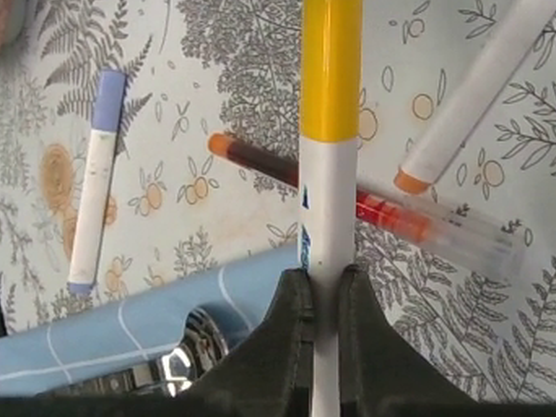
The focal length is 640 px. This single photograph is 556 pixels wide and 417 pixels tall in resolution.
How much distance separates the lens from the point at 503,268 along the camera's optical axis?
0.602ft

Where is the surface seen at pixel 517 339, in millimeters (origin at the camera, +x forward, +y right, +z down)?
(189, 73, 40)

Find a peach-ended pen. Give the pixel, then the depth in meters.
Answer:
(548, 2), 0.175 meters

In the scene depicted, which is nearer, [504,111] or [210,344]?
[504,111]

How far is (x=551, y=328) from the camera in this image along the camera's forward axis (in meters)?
0.181

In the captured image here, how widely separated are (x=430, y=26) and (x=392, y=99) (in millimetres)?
27

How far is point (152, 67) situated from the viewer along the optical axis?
0.315 m

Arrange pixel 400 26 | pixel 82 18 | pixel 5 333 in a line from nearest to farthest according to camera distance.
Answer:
pixel 400 26 < pixel 82 18 < pixel 5 333

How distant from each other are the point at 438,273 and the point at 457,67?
6.7 centimetres

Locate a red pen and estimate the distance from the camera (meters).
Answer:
(369,205), 0.215 meters

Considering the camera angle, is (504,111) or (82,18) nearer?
(504,111)

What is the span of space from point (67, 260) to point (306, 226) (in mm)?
274

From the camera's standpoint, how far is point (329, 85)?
0.127 m

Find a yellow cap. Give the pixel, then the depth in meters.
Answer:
[334, 59], 0.125 meters

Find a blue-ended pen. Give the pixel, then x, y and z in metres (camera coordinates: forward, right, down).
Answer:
[93,180], at (0.340, -0.095, -0.014)

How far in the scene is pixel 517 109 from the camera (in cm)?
18.5

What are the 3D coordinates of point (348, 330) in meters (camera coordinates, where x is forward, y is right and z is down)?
(0.103, 0.012, 0.020)

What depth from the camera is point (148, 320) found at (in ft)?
1.005

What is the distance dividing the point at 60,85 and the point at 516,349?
11.66 inches

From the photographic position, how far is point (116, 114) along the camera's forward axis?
332mm

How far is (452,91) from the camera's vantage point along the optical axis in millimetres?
198
